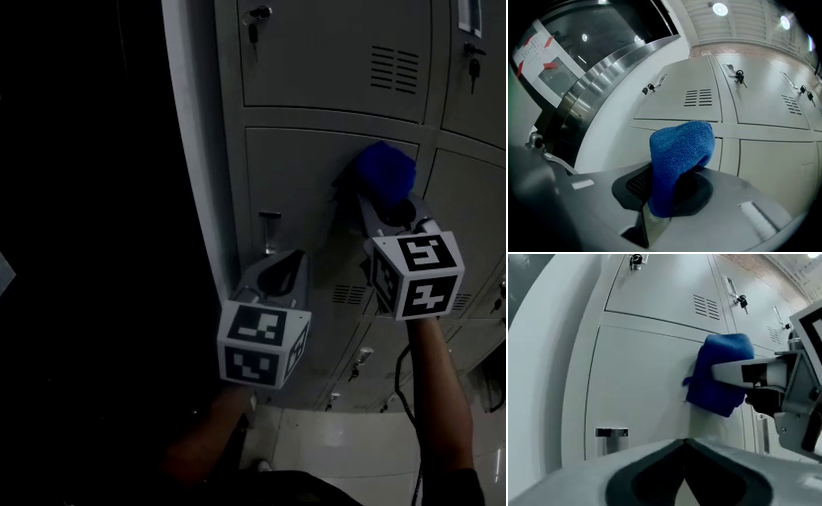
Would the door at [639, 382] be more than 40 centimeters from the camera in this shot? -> no
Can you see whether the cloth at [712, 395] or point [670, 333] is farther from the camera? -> point [670, 333]
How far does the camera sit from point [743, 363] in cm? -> approximately 13.7 centimeters
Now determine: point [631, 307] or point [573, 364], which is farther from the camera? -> point [631, 307]
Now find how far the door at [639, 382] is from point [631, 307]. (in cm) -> approximately 13.8 centimeters
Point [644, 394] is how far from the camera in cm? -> approximately 19.5 centimeters
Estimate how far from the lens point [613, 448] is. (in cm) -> approximately 16.5 centimeters
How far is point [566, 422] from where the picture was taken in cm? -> approximately 15.6 centimeters
